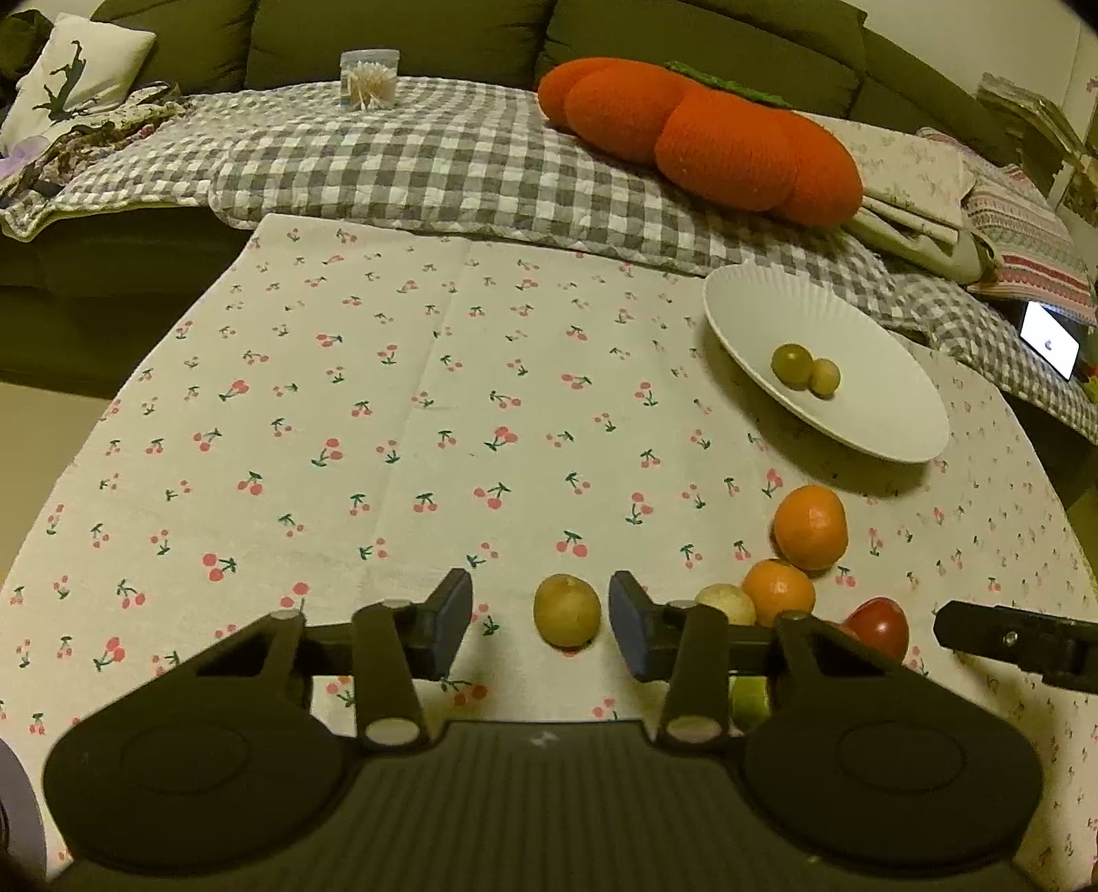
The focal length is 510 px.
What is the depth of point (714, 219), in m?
0.414
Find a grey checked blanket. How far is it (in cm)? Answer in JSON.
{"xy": [463, 156], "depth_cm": 38.1}
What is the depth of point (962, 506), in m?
0.291
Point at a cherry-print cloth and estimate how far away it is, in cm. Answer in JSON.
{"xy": [371, 413], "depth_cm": 25.4}
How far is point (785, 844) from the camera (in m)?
0.038
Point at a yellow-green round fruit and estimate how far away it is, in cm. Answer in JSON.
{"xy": [566, 605], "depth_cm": 18.5}
